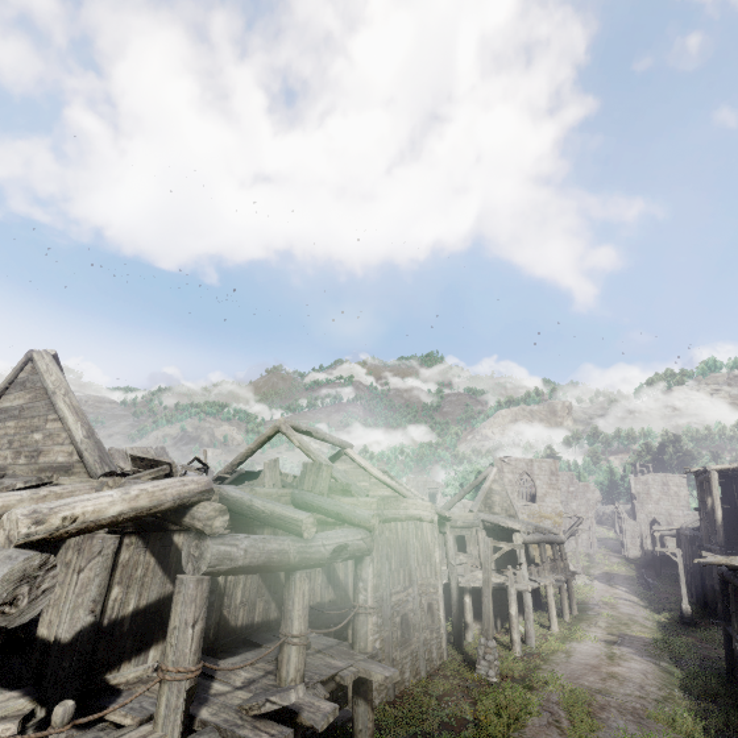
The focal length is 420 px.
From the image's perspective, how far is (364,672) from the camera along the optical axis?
7.78 m

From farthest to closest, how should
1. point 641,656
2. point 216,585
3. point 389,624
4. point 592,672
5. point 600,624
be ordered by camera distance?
point 600,624, point 641,656, point 592,672, point 389,624, point 216,585

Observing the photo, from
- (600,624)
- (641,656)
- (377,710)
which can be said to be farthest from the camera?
(600,624)

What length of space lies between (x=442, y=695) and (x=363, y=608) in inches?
305

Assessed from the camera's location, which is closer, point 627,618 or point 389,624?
point 389,624

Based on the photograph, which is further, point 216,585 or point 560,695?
point 560,695

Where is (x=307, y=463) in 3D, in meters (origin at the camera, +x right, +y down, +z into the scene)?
(-1.88, 2.87, 12.63)

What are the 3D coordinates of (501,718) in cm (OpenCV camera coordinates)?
(367, 984, 1204)

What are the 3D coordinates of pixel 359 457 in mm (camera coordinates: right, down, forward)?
(-558, 4461, 20851)

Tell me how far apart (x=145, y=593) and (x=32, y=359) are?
6.72 meters

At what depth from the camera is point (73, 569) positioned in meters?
6.47

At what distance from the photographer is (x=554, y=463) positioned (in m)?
42.0

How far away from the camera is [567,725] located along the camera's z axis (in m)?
12.3

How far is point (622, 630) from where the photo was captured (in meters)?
25.8

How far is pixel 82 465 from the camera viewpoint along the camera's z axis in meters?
7.63

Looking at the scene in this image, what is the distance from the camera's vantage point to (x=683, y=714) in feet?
47.1

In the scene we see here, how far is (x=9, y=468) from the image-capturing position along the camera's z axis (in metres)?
9.15

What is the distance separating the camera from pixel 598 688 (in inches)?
612

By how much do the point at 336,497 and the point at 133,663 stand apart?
6.53m

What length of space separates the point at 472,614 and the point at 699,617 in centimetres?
2302

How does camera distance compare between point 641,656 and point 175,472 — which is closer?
point 175,472

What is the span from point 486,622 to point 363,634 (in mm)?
9698

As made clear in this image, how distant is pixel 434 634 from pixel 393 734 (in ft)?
19.4
